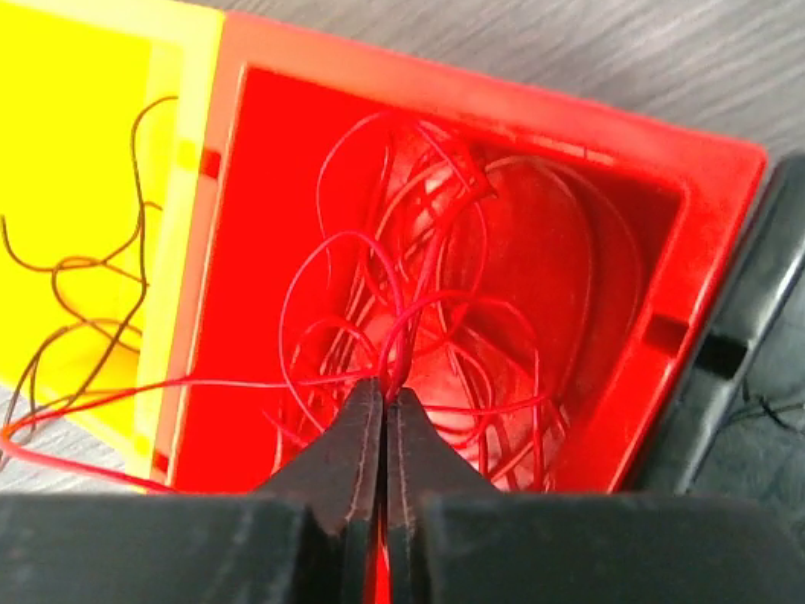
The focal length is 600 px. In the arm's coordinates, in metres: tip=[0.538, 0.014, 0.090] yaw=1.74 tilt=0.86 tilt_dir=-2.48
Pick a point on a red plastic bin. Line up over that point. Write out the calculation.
Red plastic bin: pixel (485, 92)
Spot straight below the gripper: (476, 355)
Gap right in the picture ~ 0.029 m
Gap up in the picture ~ 0.067 m
Picture right, in the arm's axes = (cos(yaw), sin(yaw)) = (cos(1.74), sin(1.74)) = (-0.168, 0.986)
Picture up, in the arm's axes = (-sin(yaw), cos(yaw)) = (-0.986, -0.168)
Move = gap right * picture right + gap up * picture up = 0.029 * (-0.168, 0.986) + 0.067 * (-0.986, -0.168) = (-0.071, 0.017) m
New position = tip + move = (0.538, 0.014) + (-0.071, 0.017) = (0.467, 0.031) m
Length of the move = sqrt((-0.071)**2 + 0.017**2) = 0.073 m
Lined up to begin with (within 0.02 m)? 0.073 >= 0.02, so no
